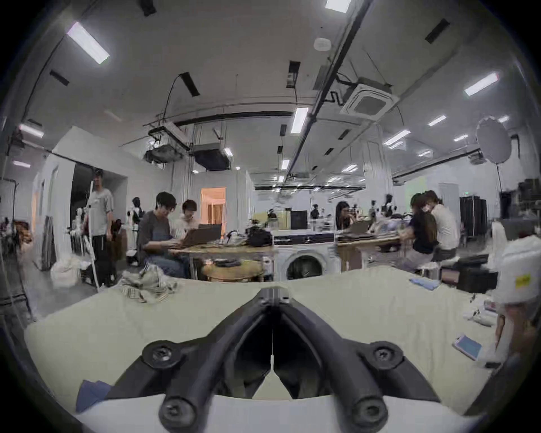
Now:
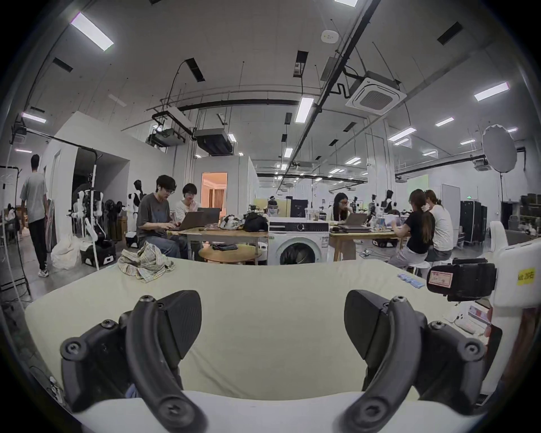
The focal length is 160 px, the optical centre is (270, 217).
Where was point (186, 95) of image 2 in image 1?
[182, 110]
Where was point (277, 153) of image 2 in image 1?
[274, 165]
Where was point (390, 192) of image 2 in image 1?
[389, 196]
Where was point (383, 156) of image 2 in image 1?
[379, 160]
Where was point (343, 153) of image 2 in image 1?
[339, 161]
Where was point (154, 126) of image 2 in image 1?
[151, 143]
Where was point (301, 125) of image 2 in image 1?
[296, 136]
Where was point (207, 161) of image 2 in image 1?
[205, 176]
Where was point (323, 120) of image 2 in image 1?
[318, 129]
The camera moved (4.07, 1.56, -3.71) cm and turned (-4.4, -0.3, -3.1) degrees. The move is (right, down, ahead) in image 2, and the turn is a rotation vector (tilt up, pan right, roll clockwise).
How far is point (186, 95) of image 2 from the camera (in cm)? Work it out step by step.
Same point in image 1: (182, 110)
Lens distortion: too large to triangulate
Depth ≈ 418.1 cm
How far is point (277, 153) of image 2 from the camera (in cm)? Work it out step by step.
Same point in image 1: (274, 165)
Lens distortion: small
With the camera's turn undone = (274, 165) rotated by (4.4, 0.3, 3.1) degrees = (278, 151)
Parallax in y = 151 - 153 = -2 px, too small to triangulate
Depth ≈ 829.7 cm
